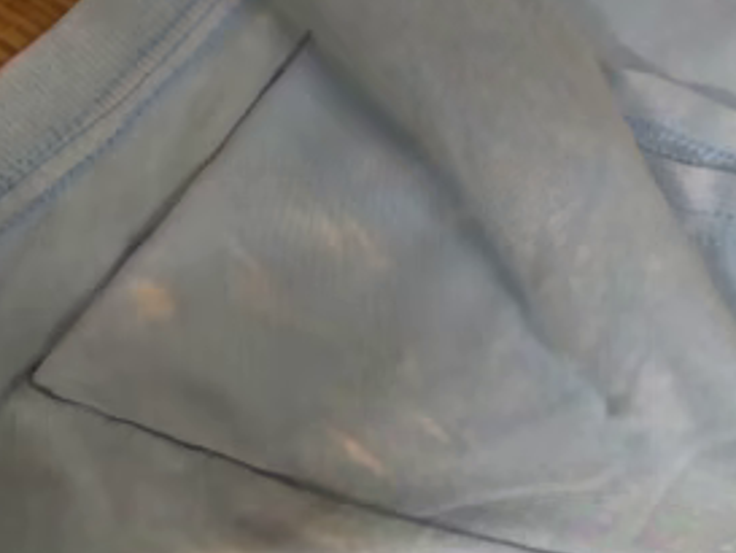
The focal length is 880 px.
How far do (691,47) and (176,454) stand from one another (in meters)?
0.140

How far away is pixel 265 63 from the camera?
0.175 metres

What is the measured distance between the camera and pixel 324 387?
0.633 ft

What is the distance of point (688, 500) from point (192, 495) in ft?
0.385

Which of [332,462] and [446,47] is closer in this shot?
[446,47]

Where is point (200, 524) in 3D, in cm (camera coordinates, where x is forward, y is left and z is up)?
(19.9, 3.8, -5.7)

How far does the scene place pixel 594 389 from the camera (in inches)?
7.79

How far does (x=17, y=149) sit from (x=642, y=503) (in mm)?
160

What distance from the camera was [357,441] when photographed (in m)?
0.197

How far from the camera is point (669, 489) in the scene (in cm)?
20.6

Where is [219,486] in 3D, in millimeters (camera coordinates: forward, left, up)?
(197, 33, -47)

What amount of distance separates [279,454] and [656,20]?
123 mm

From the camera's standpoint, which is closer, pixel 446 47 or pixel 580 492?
pixel 446 47

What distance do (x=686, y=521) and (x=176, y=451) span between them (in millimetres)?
122

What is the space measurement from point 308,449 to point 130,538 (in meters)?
0.046

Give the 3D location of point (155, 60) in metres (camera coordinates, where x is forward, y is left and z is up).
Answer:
(0.173, 0.041, 0.042)

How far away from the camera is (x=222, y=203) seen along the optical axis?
0.595 feet

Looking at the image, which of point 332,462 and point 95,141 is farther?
point 332,462

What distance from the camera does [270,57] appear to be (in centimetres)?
17.5

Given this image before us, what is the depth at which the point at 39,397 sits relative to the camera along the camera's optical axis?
18.9cm

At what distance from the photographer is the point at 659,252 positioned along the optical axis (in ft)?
0.625
